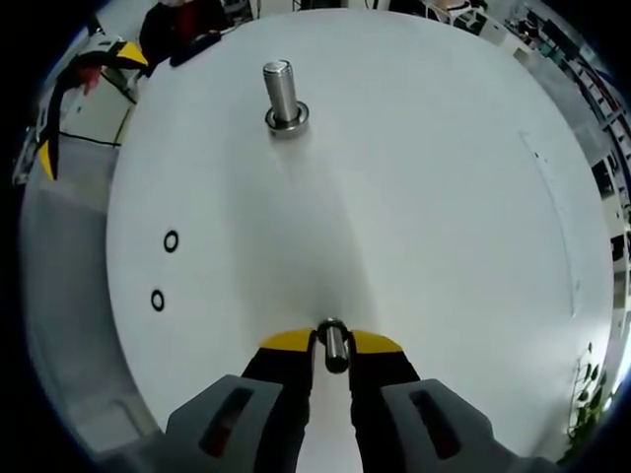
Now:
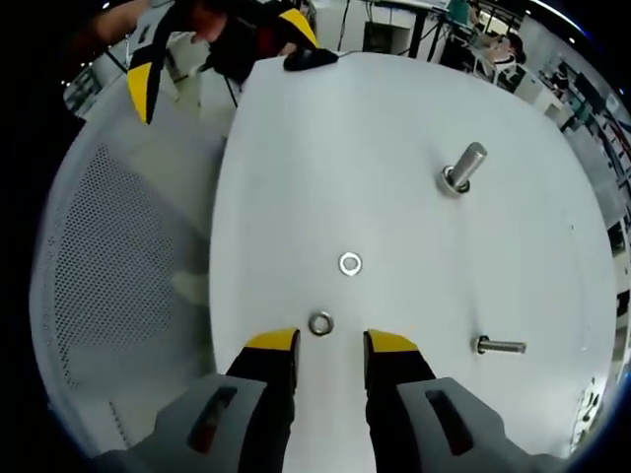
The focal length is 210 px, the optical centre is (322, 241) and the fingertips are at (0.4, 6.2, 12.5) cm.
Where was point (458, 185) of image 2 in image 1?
[289, 120]
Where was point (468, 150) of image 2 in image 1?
[264, 72]
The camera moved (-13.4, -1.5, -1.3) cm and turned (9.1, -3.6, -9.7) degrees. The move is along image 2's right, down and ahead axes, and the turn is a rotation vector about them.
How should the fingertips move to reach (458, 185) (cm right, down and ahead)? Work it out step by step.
Same point in image 1: (289, 120)
Lens distortion: too large to triangulate
Depth ≈ 17.0 cm
Right of the camera ≈ 13.4 cm
Down from the camera ≈ -5.5 cm
Offset = (right, down, depth) − fingertips = (13.4, -5.5, 17.0) − (0.4, 6.2, 12.5) = (13.0, -11.7, 4.5) cm
Between the fingers? no
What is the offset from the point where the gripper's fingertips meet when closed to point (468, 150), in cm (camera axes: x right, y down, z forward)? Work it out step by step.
Same point in image 1: (264, 72)
Lens distortion: too large to triangulate
Depth ≈ 13.6 cm
Right of the camera ≈ 12.6 cm
Down from the camera ≈ -7.9 cm
Offset = (right, down, depth) − fingertips = (12.6, -7.9, 13.6) − (0.4, 6.2, 12.5) = (12.2, -14.1, 1.1) cm
Between the fingers? no
